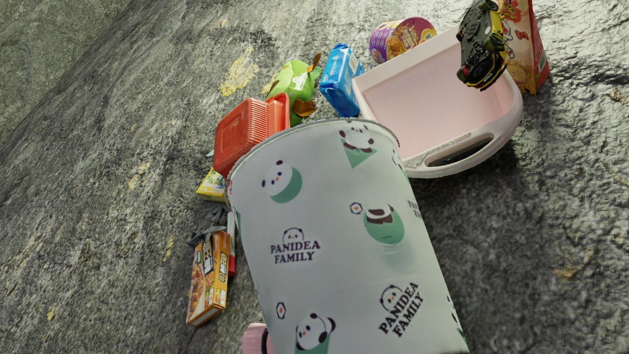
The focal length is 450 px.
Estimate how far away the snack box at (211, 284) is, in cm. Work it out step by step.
Edge pixels: (215, 232), (205, 322)
True size across the view: about 15.3 cm
Apparent size = sqrt((215 - 205)^2 + (322 - 232)^2) = 91 px
Depth = focal length * true size / apparent size = 450 * 15.3 / 91 = 75.7 cm
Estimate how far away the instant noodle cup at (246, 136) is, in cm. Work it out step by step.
Edge pixels: (213, 160), (289, 98)
True size across the view: about 18.4 cm
Apparent size = sqrt((289 - 213)^2 + (160 - 98)^2) = 98 px
Depth = focal length * true size / apparent size = 450 * 18.4 / 98 = 84.5 cm
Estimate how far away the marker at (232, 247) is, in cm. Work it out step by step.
Edge pixels: (231, 211), (231, 276)
True size across the view: about 11.9 cm
Apparent size = 276 - 211 = 65 px
Depth = focal length * true size / apparent size = 450 * 11.9 / 65 = 82.4 cm
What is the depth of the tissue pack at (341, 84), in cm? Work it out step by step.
Edge pixels: (347, 45), (338, 116)
True size across the view: about 14.0 cm
Apparent size = sqrt((347 - 338)^2 + (116 - 45)^2) = 72 px
Depth = focal length * true size / apparent size = 450 * 14.0 / 72 = 87.5 cm
